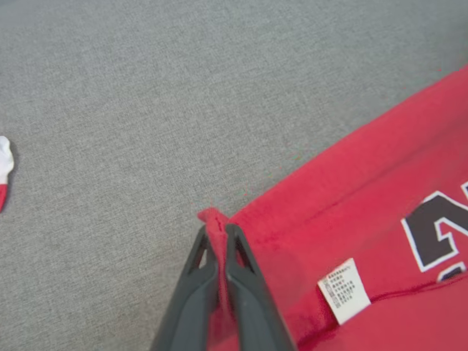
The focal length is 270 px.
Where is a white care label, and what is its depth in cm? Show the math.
Position in the image: (344, 290)
Endpoints: (334, 269), (357, 313)
Size in pixels = √((357 − 334)² + (313 − 269)²) = 50 px
Physical size ≈ 2.8 cm
Distance = focal length × physical size / size in pixels = 270 × 2.8 / 50 = 15.1 cm
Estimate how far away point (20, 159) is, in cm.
18.5
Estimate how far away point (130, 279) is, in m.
0.17
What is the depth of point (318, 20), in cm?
21.3
